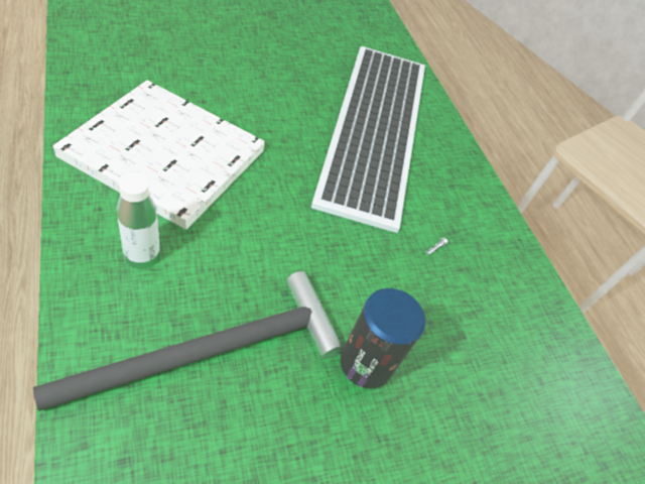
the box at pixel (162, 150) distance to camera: 76.7 centimeters
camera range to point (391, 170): 84.4 centimeters
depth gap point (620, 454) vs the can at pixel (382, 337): 10.4 centimeters
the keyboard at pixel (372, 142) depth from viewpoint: 87.6 centimeters
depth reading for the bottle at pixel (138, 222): 59.6 centimeters
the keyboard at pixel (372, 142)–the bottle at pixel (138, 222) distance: 42.3 centimeters
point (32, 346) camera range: 145.9 centimeters
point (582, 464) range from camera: 62.2 centimeters
